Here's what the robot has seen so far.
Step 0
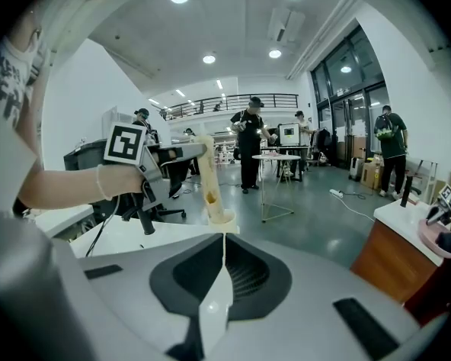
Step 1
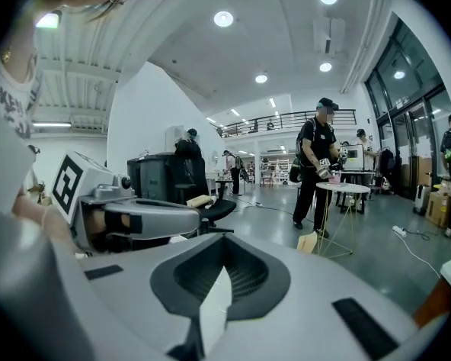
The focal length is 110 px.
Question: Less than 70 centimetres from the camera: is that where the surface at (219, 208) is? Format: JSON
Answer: {"value": false}

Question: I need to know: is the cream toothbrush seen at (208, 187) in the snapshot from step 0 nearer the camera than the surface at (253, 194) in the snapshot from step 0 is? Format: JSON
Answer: {"value": true}

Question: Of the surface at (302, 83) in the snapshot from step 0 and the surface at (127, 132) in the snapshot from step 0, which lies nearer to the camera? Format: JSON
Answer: {"value": "surface at (127, 132) in the snapshot from step 0"}

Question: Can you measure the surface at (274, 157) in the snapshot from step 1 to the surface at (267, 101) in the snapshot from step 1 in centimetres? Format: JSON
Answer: {"value_cm": 372}

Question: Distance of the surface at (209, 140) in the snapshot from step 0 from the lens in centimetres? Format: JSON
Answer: {"value_cm": 26}

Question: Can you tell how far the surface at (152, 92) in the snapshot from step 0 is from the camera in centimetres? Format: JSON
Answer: {"value_cm": 529}

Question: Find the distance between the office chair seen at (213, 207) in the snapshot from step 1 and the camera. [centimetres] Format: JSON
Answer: {"value_cm": 112}

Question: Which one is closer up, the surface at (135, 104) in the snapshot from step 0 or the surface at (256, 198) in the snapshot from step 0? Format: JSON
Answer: {"value": "surface at (256, 198) in the snapshot from step 0"}

